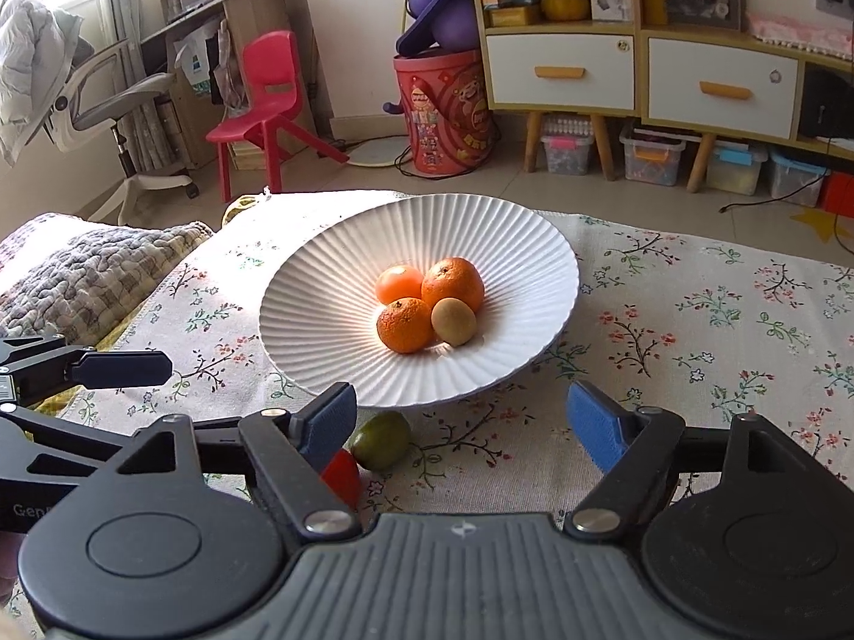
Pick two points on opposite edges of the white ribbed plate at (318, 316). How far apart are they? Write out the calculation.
Real size ≈ 20.1 cm
Edges: (264, 346), (574, 257)
Size in the image = sqrt((574 - 264)^2 + (346 - 257)^2) = 323 px
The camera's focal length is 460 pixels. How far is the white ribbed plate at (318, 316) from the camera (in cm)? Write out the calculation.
Distance from the camera = focal length * real size / size in the image = 460 * 20.1 / 323 = 28.6 cm
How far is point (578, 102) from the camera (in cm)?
100.8
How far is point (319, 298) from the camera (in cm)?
31.1
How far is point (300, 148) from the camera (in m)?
1.61
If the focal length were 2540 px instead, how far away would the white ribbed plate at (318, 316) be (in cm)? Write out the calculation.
Distance from the camera = focal length * real size / size in the image = 2540 * 20.1 / 323 = 158.1 cm
